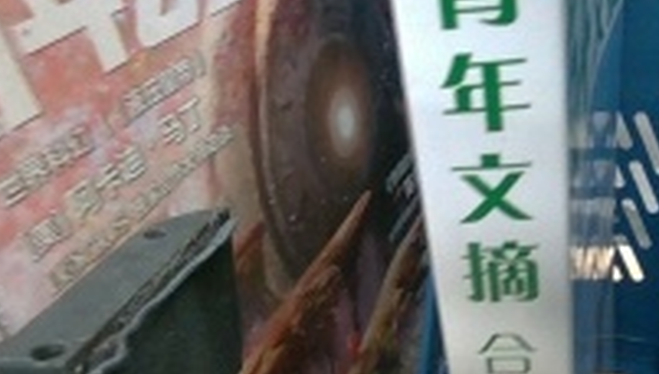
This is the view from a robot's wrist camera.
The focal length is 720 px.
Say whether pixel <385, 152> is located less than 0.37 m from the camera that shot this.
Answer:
yes
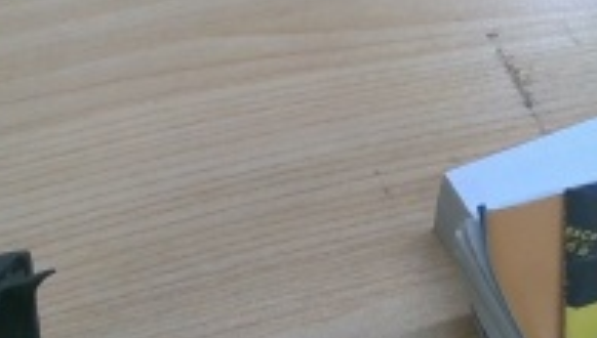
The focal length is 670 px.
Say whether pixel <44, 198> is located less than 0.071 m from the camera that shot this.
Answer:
no
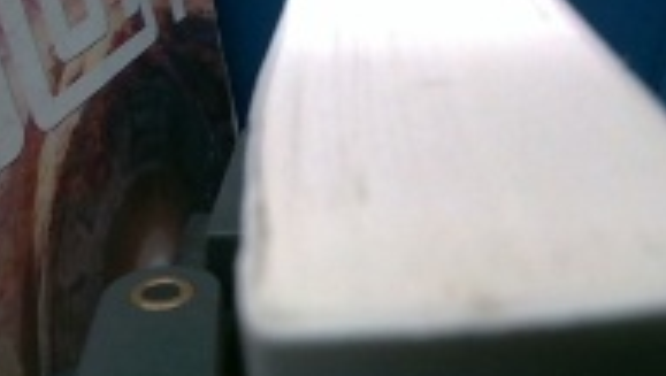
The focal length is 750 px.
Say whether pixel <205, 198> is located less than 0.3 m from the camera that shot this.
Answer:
yes
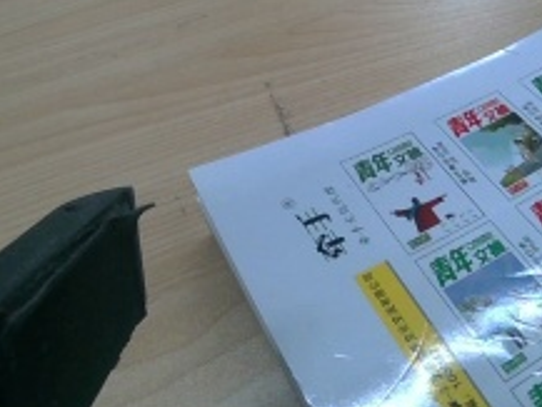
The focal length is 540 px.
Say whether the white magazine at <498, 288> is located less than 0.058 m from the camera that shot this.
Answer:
no
